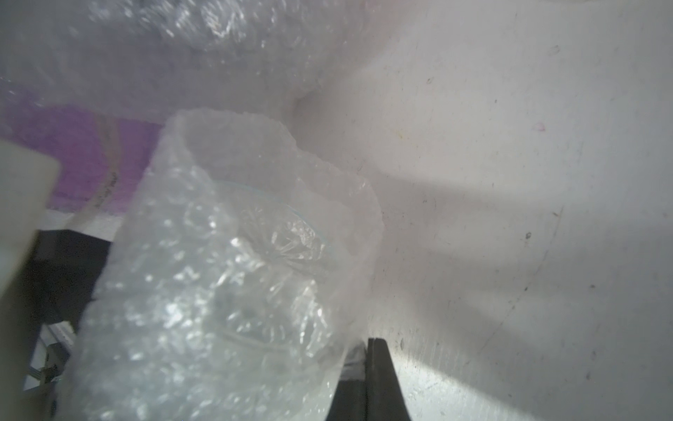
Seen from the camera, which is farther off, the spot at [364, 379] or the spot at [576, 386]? spot at [576, 386]
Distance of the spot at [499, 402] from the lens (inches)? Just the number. 4.0
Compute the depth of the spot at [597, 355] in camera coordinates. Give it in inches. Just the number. 3.5
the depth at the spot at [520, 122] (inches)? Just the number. 4.2
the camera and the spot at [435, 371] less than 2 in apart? No
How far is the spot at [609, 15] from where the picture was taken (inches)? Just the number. 3.8
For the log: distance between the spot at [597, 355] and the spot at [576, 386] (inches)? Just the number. 0.5
